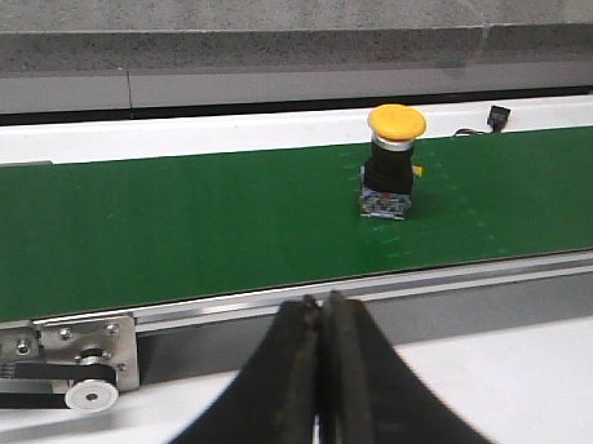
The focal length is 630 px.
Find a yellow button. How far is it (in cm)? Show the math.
Pixel: (398, 121)
Edge pixels: (368, 118), (426, 126)
Span in pixels = sqrt((426 - 368)**2 + (126 - 118)**2) = 59 px
Actual span ~ 3.8 cm
Depth = focal length * actual span / span in pixels = 630 * 3.8 / 59 = 40.6 cm
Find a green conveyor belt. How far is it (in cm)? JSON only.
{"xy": [41, 240], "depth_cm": 39.9}
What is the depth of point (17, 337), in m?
0.345
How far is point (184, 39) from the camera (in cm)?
60.6
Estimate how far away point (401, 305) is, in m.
0.476
